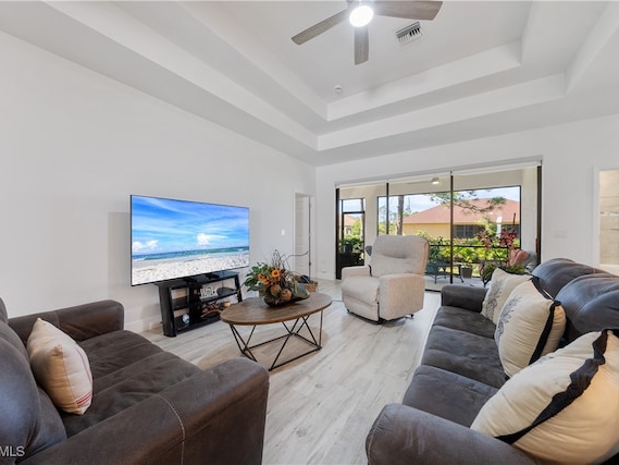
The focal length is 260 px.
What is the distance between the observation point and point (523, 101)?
3303mm

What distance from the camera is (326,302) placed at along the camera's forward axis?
236 cm

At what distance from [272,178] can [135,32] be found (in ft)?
9.06

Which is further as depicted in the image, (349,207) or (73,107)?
(349,207)

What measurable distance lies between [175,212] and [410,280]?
288 centimetres

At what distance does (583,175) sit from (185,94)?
5.24 metres

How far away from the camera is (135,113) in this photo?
2.77 meters

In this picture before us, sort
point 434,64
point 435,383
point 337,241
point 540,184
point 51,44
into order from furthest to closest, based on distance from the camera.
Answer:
1. point 337,241
2. point 540,184
3. point 434,64
4. point 51,44
5. point 435,383

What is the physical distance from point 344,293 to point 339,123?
2783 millimetres

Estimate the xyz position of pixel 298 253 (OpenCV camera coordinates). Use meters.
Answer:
(-0.26, 0.46, 5.74)

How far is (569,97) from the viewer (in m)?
3.07

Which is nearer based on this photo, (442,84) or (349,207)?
(442,84)

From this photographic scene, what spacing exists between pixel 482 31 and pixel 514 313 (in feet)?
9.75

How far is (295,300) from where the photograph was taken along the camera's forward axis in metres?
2.38

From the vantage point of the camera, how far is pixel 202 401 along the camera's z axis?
0.86 metres

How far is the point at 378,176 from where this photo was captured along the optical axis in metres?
5.34

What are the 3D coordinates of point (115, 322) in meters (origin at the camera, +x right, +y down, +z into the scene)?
(-1.38, 0.64, 1.77)

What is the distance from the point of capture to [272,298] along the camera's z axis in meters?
2.20

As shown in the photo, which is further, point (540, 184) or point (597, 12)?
point (540, 184)

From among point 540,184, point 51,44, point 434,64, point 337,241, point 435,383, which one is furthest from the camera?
point 337,241

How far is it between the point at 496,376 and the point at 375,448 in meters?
0.91

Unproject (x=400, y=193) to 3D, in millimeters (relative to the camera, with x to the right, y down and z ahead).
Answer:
(1903, -822, 5522)

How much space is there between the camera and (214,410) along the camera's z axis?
0.86 metres
